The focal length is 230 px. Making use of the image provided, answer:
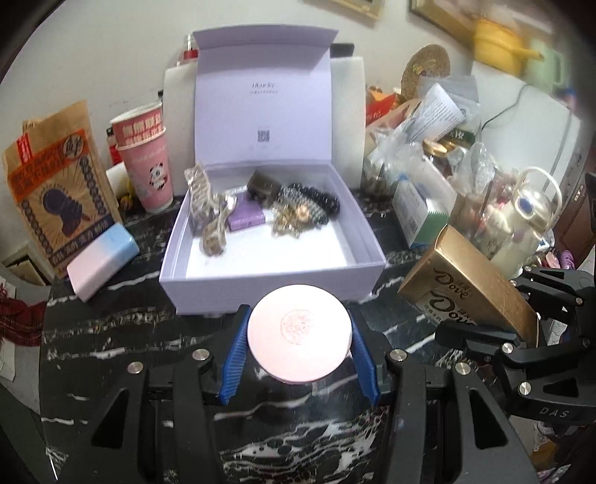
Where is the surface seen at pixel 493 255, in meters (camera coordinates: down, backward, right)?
(0.006, -0.258, 0.305)

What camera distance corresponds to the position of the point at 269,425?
0.16 metres

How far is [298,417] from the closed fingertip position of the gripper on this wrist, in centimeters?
11.8

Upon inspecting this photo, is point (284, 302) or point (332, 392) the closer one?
point (284, 302)

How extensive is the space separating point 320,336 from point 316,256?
198 mm

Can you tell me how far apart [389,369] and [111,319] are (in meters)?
0.30

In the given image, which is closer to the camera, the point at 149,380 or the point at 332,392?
the point at 149,380

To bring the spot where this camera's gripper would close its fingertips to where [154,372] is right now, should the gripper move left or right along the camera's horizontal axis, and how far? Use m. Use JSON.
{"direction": "left", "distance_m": 0.055}

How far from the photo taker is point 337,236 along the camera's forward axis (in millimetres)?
322

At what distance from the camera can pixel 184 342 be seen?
204mm

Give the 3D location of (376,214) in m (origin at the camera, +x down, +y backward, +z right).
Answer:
(-0.064, -0.375, 0.137)

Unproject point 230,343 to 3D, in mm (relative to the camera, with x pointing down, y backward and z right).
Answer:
(38, -87, -28)

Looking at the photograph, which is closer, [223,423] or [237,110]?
[223,423]

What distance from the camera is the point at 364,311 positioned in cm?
24.5

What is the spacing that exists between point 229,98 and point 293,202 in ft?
0.68

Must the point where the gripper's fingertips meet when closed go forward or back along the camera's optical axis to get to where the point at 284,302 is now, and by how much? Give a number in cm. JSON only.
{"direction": "back", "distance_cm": 1.9}

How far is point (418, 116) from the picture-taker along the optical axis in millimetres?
408

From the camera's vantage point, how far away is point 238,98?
0.30 m

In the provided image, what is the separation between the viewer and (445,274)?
0.341ft

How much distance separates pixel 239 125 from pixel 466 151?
38.4 cm

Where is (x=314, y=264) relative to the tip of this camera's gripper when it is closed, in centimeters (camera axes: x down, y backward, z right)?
(-1.9, -15.6, 2.2)

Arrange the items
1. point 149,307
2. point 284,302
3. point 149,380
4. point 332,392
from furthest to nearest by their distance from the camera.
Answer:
point 149,307
point 332,392
point 284,302
point 149,380

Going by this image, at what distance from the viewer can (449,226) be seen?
120 mm

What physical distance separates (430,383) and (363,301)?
0.19 metres

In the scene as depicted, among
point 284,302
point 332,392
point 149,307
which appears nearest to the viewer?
point 284,302

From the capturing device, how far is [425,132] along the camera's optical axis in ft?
1.31
